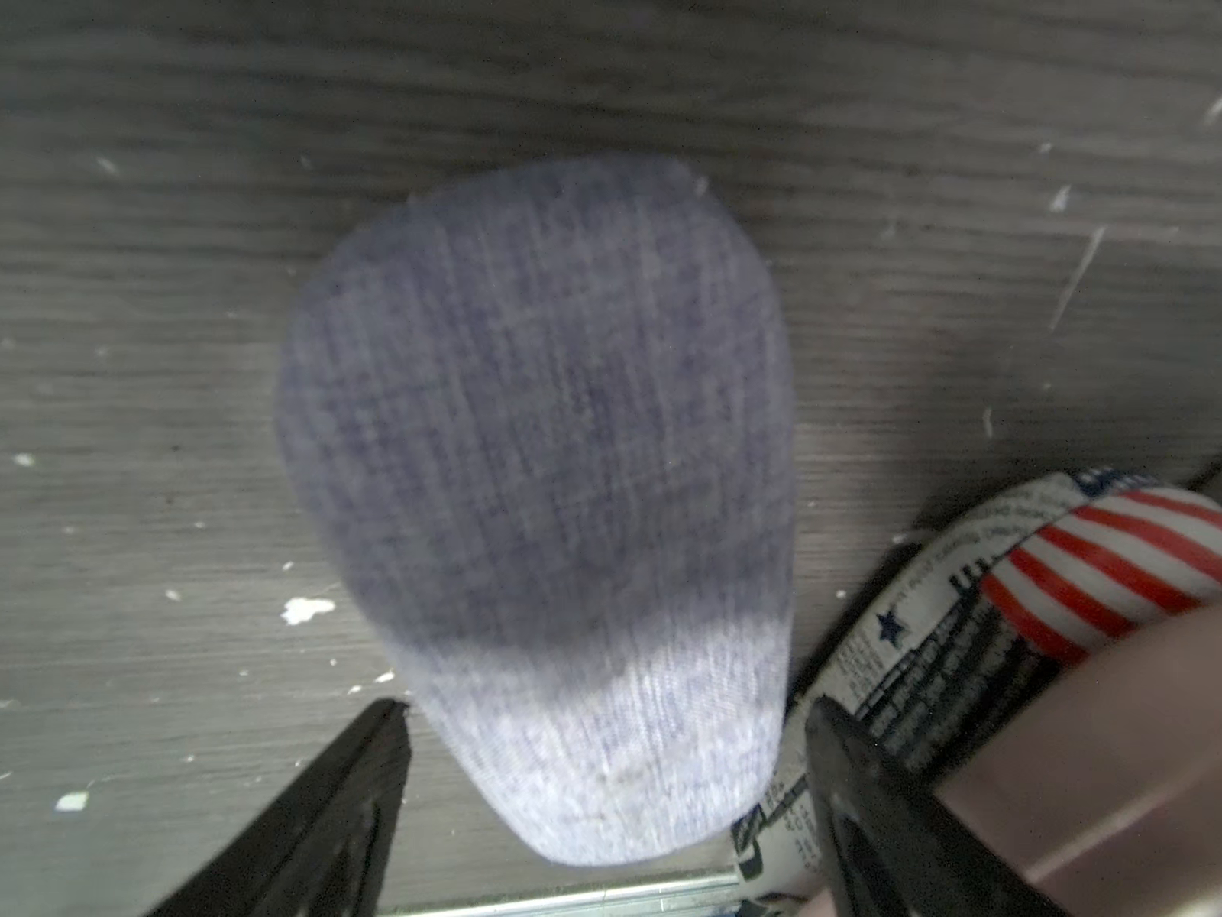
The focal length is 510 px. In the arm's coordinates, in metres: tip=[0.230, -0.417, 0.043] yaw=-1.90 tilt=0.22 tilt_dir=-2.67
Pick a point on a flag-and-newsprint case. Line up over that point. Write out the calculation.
Flag-and-newsprint case: at (1036, 604)
Where the gripper would land: (593, 731)
Gap right in the picture: about 0.075 m
Gap up in the picture: about 0.025 m
Picture right, in the arm's axes = (cos(yaw), sin(yaw)) = (cos(-1.90), sin(-1.90)) = (-0.323, -0.946)
Picture up, in the arm's axes = (-sin(yaw), cos(yaw)) = (0.946, -0.323)
Move = gap right * picture right + gap up * picture up = 0.075 * (-0.323, -0.946) + 0.025 * (0.946, -0.323) = (-0.001, -0.079) m
Target = tip + move = (0.230, -0.417) + (-0.001, -0.079) = (0.229, -0.496) m
Distance to move = sqrt((-0.001)^2 + (-0.079)^2) = 0.079 m
Lined up before moving (within 0.02 m)? 0.079 >= 0.02, so no
